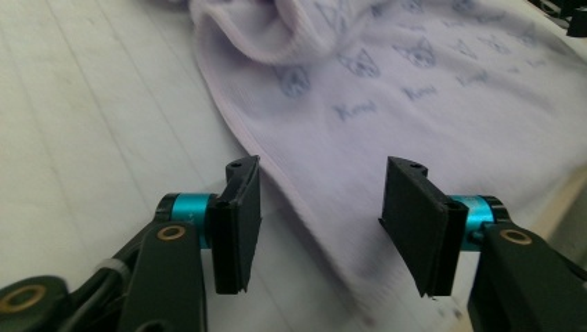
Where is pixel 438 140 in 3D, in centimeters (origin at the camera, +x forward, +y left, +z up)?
(15.6, -7.5, 1.3)

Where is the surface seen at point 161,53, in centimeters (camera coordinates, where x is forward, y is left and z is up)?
(14.2, 6.3, 5.4)

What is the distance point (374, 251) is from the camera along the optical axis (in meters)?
0.097

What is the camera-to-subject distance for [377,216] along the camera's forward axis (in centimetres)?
10.5

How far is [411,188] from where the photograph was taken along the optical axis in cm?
8.3

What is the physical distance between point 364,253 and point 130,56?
13.1 cm

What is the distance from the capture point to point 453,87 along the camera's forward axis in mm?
191

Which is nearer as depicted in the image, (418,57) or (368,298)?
(368,298)

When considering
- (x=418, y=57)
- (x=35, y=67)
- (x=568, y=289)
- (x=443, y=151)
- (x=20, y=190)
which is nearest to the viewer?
(x=568, y=289)

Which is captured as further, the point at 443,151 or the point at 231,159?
the point at 443,151

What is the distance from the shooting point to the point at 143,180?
105mm

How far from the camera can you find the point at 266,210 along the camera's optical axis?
11.2cm

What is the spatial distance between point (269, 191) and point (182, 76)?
74 millimetres

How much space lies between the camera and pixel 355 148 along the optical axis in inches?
5.10

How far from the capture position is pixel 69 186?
0.317ft

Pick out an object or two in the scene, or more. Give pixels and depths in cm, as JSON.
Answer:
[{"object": "white mat", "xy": [85, 139], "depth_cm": 10.7}]

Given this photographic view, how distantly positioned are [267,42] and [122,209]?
3.86 inches

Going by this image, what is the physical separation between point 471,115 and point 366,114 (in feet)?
0.246
